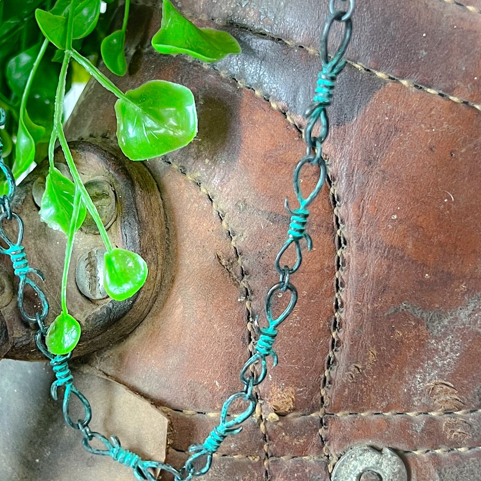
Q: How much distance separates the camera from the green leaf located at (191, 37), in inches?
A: 9.5 in
